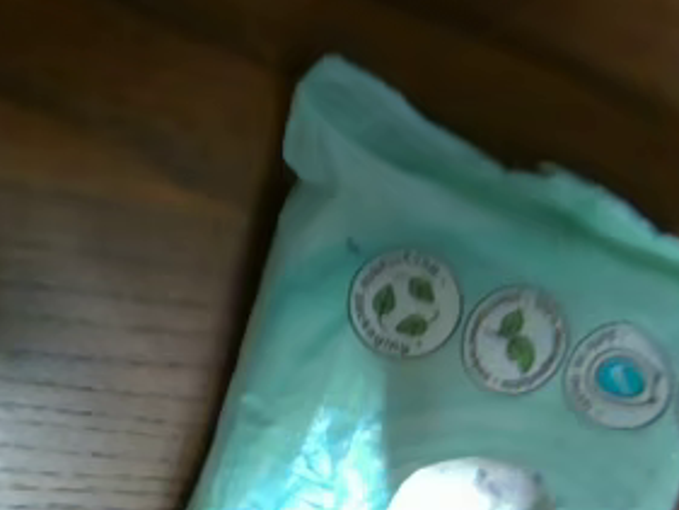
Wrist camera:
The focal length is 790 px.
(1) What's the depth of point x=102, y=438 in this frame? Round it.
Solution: 12cm
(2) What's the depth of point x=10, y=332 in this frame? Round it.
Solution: 11cm
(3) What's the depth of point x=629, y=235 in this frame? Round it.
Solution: 14cm
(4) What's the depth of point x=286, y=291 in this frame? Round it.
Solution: 12cm
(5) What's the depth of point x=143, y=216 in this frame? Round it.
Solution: 12cm
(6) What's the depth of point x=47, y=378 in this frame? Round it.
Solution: 12cm
